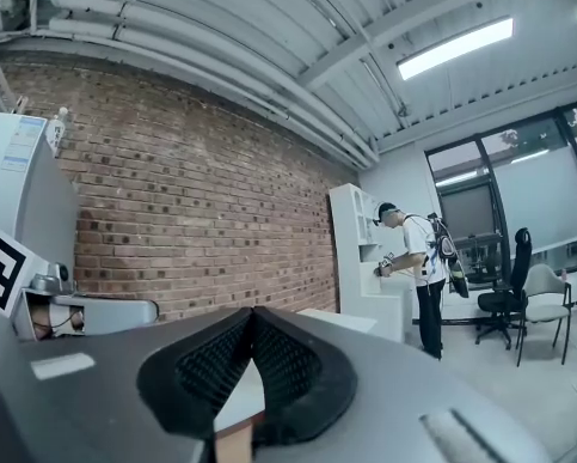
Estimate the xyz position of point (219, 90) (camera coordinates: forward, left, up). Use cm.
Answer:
(114.7, 52.1, 115.8)

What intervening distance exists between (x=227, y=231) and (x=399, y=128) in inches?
116.09

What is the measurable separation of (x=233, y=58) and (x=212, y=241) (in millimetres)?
1452

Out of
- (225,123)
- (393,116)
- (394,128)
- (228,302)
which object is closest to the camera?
(228,302)

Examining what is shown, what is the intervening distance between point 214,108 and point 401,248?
9.126 feet

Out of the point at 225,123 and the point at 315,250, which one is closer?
the point at 225,123

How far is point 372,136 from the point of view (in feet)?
8.568

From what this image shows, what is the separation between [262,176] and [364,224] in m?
1.267

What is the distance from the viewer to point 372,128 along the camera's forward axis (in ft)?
7.862

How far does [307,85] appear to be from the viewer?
1.368 meters

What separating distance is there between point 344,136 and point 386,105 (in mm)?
724

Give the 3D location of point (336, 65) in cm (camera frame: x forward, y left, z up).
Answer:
(116.1, -46.0, 134.7)

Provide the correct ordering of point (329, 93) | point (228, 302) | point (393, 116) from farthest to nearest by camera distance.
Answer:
point (393, 116) → point (329, 93) → point (228, 302)

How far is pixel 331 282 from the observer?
1.898 m

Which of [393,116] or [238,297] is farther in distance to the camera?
[393,116]

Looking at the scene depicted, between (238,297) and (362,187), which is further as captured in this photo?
(362,187)

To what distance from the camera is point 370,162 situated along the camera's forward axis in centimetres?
268.7

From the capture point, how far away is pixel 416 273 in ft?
5.307

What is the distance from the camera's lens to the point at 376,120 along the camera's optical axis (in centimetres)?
221.4

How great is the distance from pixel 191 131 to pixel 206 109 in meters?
0.264

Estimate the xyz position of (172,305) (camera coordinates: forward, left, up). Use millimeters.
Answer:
(781, 585, -400)

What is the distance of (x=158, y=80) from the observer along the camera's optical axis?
2.615 ft

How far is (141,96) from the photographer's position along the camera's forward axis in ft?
2.349
